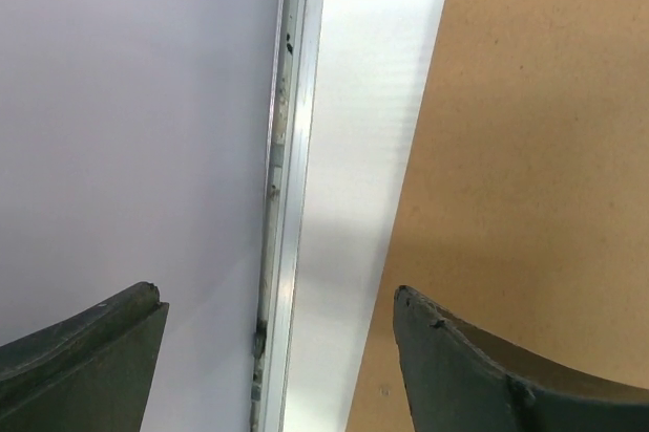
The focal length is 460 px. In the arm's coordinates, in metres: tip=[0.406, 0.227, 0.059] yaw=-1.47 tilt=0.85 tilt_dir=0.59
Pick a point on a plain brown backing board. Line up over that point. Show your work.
Plain brown backing board: at (566, 230)
Where the gripper would land: (332, 266)
Error right in the picture: about 0.083 m
Error up in the picture: about 0.021 m
Picture right, in the arm's axes = (cos(yaw), sin(yaw)) = (cos(-1.47), sin(-1.47)) = (0.101, -0.995)
Picture up, in the arm's axes = (-sin(yaw), cos(yaw)) = (0.995, 0.101)
Move = error right * picture right + error up * picture up = 0.083 * (0.101, -0.995) + 0.021 * (0.995, 0.101) = (0.029, -0.080) m
New position = tip + move = (0.406, 0.227) + (0.029, -0.080) = (0.435, 0.147) m
Distance to move = sqrt(0.029^2 + (-0.080)^2) = 0.085 m
Lined up before the move (within 0.02 m)? 0.085 >= 0.02, so no
